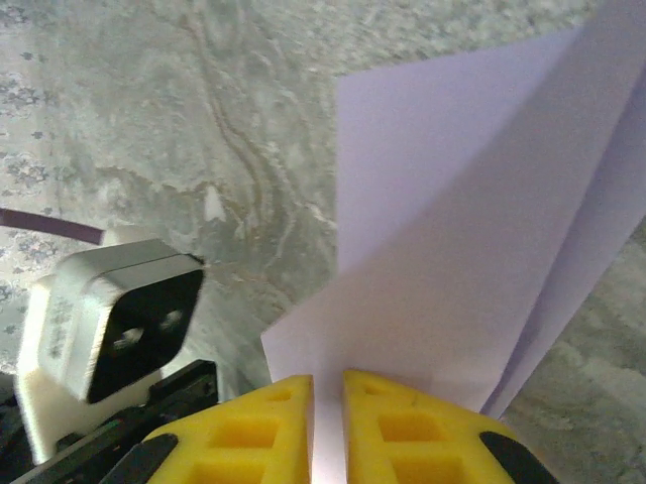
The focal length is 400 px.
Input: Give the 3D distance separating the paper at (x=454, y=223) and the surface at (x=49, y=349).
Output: 11.7 cm
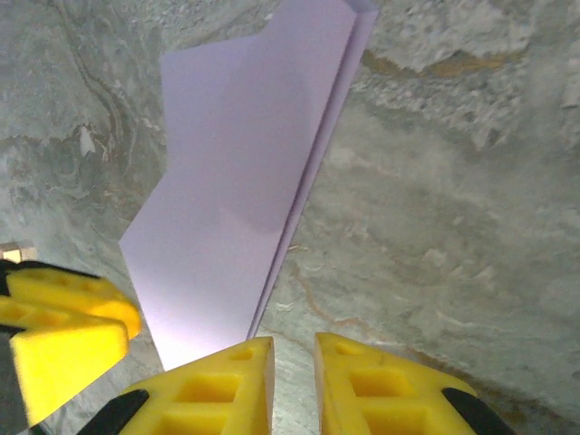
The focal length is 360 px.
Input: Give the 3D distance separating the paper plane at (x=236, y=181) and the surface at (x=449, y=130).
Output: 7.6 cm
